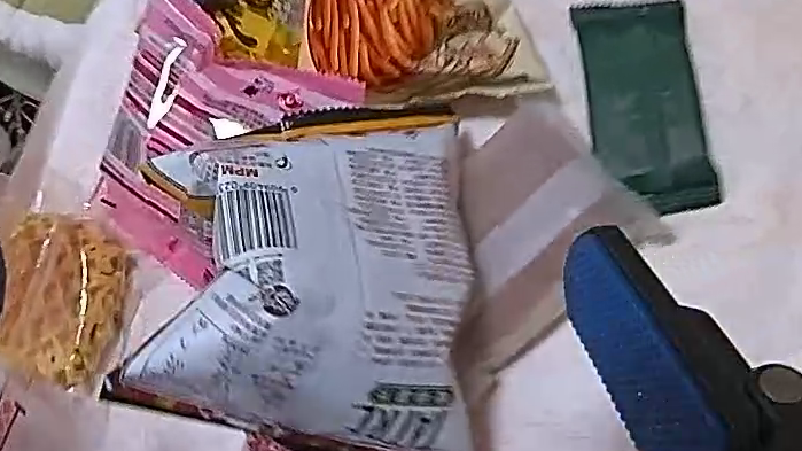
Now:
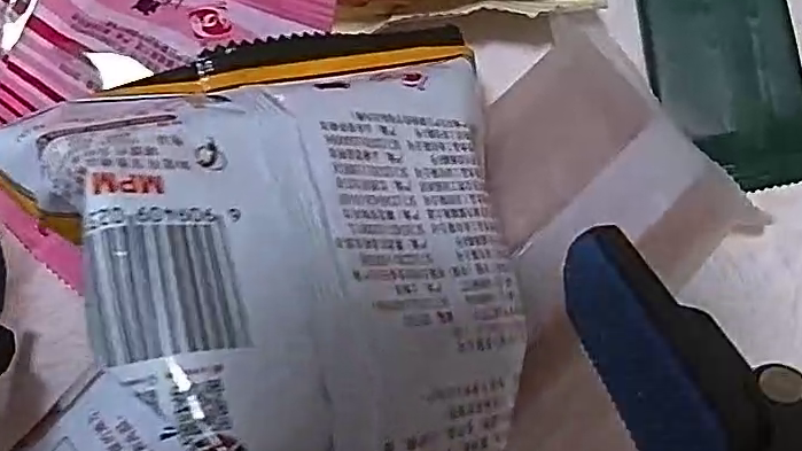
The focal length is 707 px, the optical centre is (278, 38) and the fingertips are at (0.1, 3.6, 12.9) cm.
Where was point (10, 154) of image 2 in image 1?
[173, 163]
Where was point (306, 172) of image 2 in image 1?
[335, 175]
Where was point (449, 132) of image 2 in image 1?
[427, 162]
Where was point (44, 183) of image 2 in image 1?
[192, 176]
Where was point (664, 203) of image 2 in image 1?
[574, 213]
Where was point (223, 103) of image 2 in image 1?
[293, 142]
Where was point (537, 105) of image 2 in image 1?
[501, 152]
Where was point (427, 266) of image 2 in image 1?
[403, 230]
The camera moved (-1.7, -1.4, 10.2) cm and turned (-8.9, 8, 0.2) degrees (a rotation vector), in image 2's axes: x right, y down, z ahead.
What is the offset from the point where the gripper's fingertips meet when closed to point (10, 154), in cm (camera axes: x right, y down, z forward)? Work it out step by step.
Same point in image 1: (173, 163)
Lens distortion: significant, but it mostly cancels in the depth
Corrected for the turn = (173, 163) rotated by (8.9, -8, -0.2) degrees = (72, 54)
Shift in y = 54 - 154 = -100 px
Pixels from centre = 54 - 38 = 16 px
Depth = (focal length × move down - pixels from centre × move ahead) / shift = (707 × (-1.4) - 16 × 10.2) / (-100) = (-989.8 - 163.2) / (-100) = -1153 / (-100) = 11.5 cm
Right of the camera ≈ -4.6 cm
Down from the camera ≈ 2.0 cm
From the fingertips = (right, down, depth) - fingertips = (-4.6, 2.0, 11.5) - (0.1, 3.6, 12.9) = (-4.7, -1.6, -1.4) cm
Between the fingers? no
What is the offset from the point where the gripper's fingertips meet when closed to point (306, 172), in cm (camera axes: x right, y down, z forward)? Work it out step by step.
Same point in image 1: (335, 175)
Lens distortion: small
Corrected for the turn = (335, 175) rotated by (8.9, -8, -0.2) degrees = (236, 63)
Shift in y = 63 - 172 = -109 px
Pixels from centre = 63 - 38 = 25 px
Depth = (focal length × move down - pixels from centre × move ahead) / shift = (707 × (-1.4) - 25 × 10.2) / (-109) = (-989.8 - 255) / (-109) = -1244.8 / (-109) = 11.4 cm
Right of the camera = (x - centre x) × depth / focal length = (306 - 278) × 11.4 / 707 = 0.5 cm
Down from the camera = (y - centre y) × depth / focal length = (172 - 38) × 11.4 / 707 = 2.2 cm
From the fingertips = (right, down, depth) - fingertips = (0.5, 2.2, 11.4) - (0.1, 3.6, 12.9) = (0.4, -1.4, -1.5) cm
Between the fingers? no
